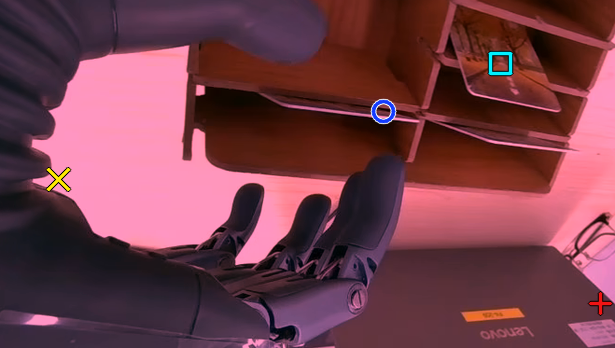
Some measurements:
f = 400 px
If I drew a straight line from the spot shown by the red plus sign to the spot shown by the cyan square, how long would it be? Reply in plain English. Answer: Just about 43.1 cm.
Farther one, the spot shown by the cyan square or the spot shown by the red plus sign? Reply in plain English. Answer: Looks like the spot shown by the red plus sign.
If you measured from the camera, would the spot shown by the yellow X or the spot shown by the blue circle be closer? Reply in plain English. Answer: Should be the spot shown by the blue circle.
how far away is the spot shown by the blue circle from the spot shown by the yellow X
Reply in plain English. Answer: About 28.4 cm, straight-line.
